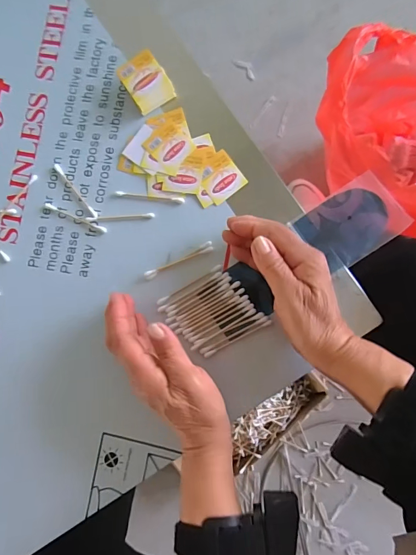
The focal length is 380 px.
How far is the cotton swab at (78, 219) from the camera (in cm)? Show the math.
Edge pixels: (43, 205), (106, 232)
Physical span ≈ 7.2 cm
Apparent span = √((106 - 43)² + (232 - 205)²) = 69 px
Depth = focal length · physical span / apparent span = 380 · 7.2 / 69 = 39.7 cm
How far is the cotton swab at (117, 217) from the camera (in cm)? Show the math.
Edge pixels: (88, 219), (155, 216)
Physical span ≈ 7.0 cm
Apparent span = √((155 - 88)² + (219 - 216)²) = 67 px
Depth = focal length · physical span / apparent span = 380 · 7.0 / 67 = 39.7 cm
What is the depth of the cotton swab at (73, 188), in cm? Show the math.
Edge pixels: (53, 165), (95, 218)
Physical span ≈ 7.1 cm
Apparent span = √((95 - 53)² + (218 - 165)²) = 68 px
Depth = focal length · physical span / apparent span = 380 · 7.1 / 68 = 39.7 cm
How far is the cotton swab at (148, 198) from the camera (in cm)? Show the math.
Edge pixels: (114, 193), (184, 201)
Physical span ≈ 7.3 cm
Apparent span = √((184 - 114)² + (201 - 193)²) = 70 px
Depth = focal length · physical span / apparent span = 380 · 7.3 / 70 = 39.6 cm
